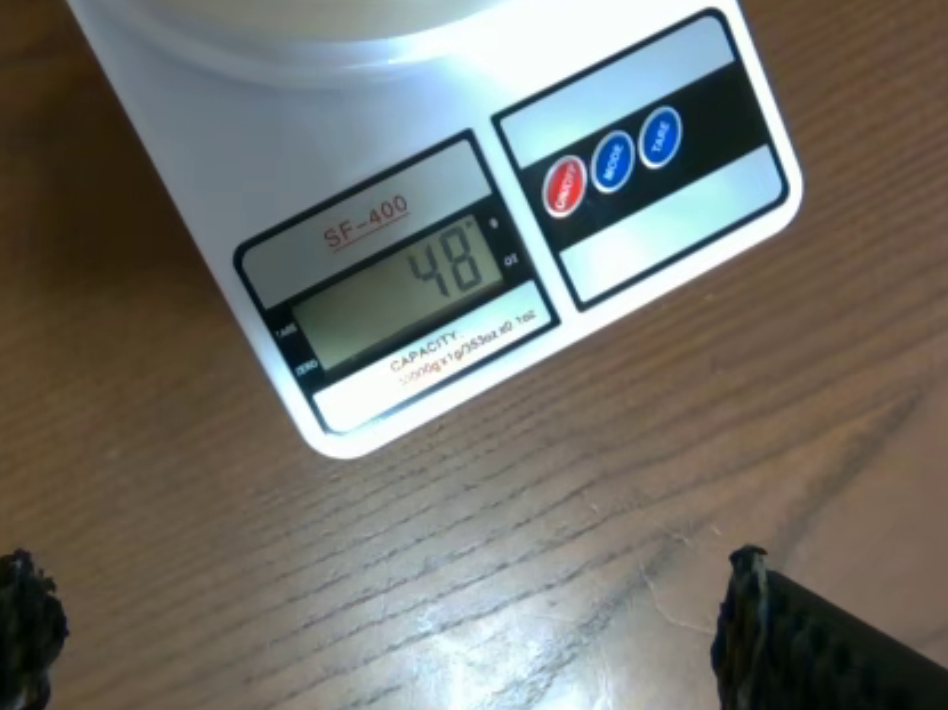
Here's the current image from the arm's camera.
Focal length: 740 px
Operator: In this image, is the scale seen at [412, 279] less than 200 mm from the tips of the fingers? (Y/N)
Robot: Y
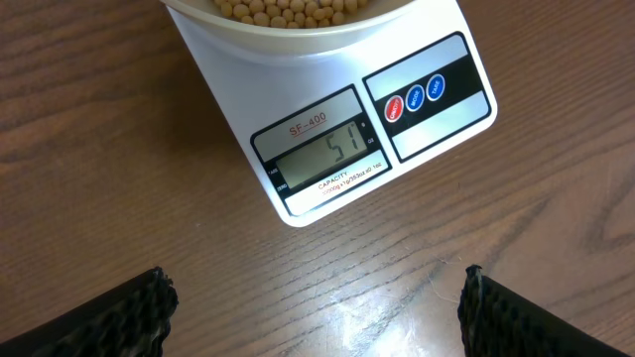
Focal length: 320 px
Operator: In this image, is the scale seen at [436, 125] less than 300 mm from the tips of the fingers? (Y/N)
Robot: Y
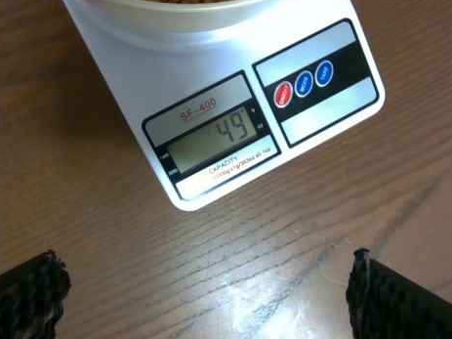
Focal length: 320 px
Operator: In this image, is the white digital scale seen at [218, 115] less than 300 mm from the tips of the fingers? (Y/N)
Robot: Y
